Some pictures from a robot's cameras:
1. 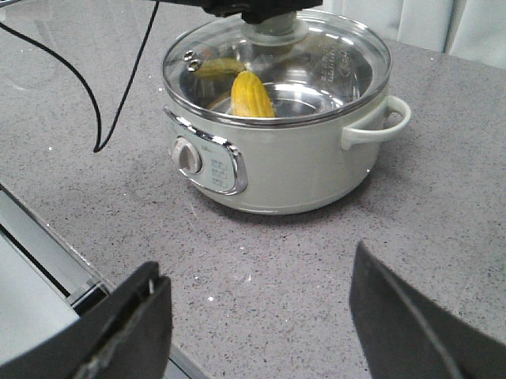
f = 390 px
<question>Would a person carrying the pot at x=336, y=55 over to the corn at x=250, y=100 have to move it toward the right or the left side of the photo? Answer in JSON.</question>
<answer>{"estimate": "left"}</answer>
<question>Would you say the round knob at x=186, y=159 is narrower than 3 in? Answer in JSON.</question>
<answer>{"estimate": true}</answer>
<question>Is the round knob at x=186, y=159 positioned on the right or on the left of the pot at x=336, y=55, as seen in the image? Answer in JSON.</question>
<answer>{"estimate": "left"}</answer>
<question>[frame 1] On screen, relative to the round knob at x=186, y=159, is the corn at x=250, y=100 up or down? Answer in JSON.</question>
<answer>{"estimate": "up"}</answer>
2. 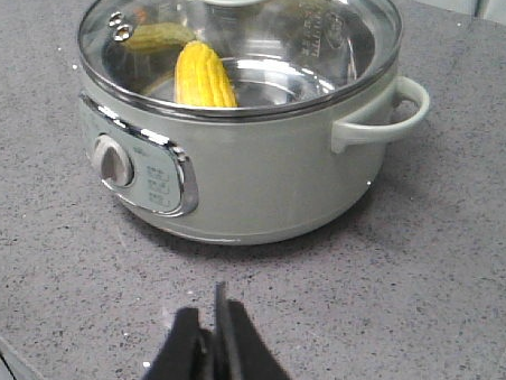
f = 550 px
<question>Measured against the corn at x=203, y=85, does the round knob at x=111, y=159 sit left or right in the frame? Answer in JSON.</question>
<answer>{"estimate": "left"}</answer>
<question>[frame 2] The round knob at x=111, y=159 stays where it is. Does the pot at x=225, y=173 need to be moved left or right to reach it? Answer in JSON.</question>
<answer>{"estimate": "left"}</answer>
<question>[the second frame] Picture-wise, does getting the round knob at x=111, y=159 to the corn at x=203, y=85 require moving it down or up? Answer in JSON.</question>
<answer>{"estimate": "up"}</answer>
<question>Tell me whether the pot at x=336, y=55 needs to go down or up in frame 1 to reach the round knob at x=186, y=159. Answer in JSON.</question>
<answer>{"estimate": "down"}</answer>
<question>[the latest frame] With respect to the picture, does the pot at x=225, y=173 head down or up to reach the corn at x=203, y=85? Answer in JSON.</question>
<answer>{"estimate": "up"}</answer>
